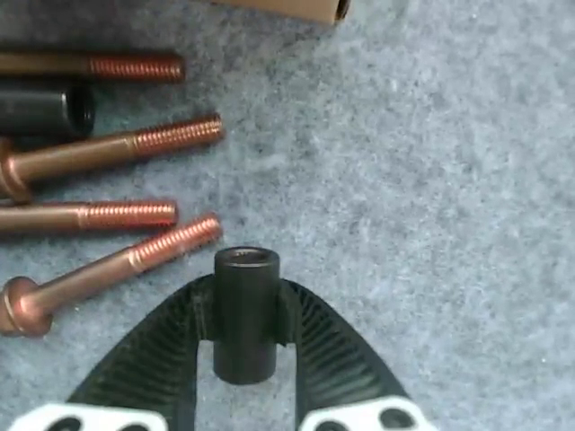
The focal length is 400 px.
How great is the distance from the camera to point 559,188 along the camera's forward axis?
136mm

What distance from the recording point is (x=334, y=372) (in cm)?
8.9

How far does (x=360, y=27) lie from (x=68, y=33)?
0.325 feet

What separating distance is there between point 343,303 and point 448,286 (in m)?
0.04

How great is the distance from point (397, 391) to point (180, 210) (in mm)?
91

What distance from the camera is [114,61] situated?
13.2 centimetres

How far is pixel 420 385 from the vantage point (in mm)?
141

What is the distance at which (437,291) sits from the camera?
13.9 cm

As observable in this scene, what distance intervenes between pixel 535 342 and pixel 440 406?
0.04 meters

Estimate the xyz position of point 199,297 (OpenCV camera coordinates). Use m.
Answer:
(-0.026, 0.023, 0.112)

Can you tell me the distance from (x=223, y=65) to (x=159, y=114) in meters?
0.03

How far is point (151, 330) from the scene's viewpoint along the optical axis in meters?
0.10

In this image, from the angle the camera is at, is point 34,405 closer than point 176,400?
No

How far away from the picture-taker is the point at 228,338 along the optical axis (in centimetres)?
11.3

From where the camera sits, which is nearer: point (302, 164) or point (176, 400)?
point (176, 400)

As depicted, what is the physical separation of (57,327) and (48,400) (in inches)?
1.04

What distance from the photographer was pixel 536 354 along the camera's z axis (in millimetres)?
139

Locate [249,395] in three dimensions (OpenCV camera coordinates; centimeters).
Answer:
(-1.5, 6.2, 14.1)

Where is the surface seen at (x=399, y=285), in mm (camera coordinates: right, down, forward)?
(36, 24, 139)

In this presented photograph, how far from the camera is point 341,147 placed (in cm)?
13.7
